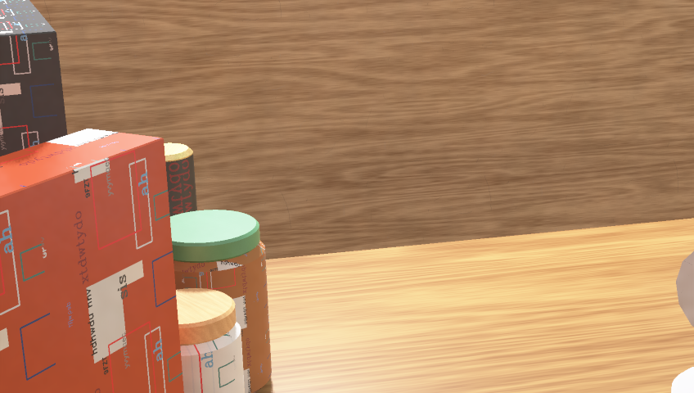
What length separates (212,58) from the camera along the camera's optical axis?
4.285ft

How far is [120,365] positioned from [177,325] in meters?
0.05

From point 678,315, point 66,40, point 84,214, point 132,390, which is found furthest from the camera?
point 66,40

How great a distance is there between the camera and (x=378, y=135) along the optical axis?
1.38 meters

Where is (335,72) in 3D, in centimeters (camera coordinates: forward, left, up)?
(134.2, 1.4, 15.5)

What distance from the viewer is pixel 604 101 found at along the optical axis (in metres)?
1.43

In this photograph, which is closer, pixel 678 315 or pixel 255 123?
pixel 678 315

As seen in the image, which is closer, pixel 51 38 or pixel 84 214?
pixel 84 214

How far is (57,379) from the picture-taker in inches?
22.36

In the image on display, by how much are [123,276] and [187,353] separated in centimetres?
10.1

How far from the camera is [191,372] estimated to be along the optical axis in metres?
0.69

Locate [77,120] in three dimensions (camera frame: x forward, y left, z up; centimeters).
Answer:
(129.5, 32.5, 9.1)

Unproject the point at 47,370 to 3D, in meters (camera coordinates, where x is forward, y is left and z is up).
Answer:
(0.561, 0.156, -0.091)

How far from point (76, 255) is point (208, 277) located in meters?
0.19

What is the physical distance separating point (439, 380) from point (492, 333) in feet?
0.32

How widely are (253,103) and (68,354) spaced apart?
786 millimetres

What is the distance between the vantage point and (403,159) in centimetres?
139.4

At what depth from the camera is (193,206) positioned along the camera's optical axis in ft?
3.23

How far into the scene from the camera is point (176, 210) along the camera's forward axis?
38.22 inches

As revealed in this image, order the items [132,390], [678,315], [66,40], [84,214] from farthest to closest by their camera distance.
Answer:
[66,40]
[678,315]
[132,390]
[84,214]

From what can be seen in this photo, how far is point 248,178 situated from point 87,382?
30.73 inches

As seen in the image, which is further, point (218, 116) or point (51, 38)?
point (218, 116)

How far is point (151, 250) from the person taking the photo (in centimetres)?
62.4
